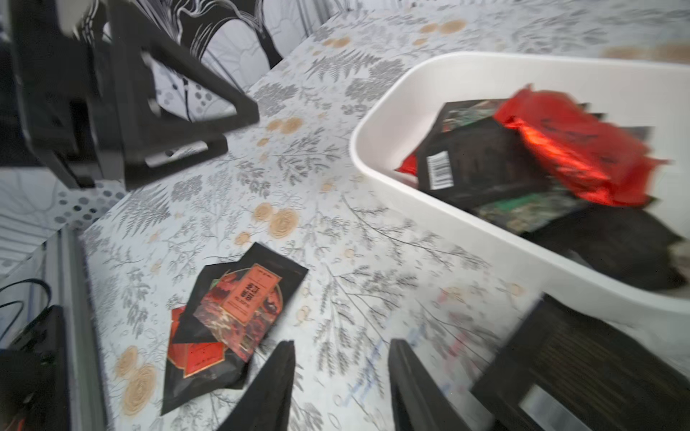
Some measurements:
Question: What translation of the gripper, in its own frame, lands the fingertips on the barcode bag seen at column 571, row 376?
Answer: 13.0 cm right, 5.0 cm down, 2.3 cm forward.

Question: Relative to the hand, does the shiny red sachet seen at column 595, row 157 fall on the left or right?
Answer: Right.

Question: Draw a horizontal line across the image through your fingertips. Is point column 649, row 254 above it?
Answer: Yes.

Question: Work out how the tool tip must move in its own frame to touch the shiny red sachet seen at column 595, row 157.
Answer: 15.2 cm right, 5.2 cm up, 8.3 cm forward.

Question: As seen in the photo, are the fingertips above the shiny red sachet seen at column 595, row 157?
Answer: No.

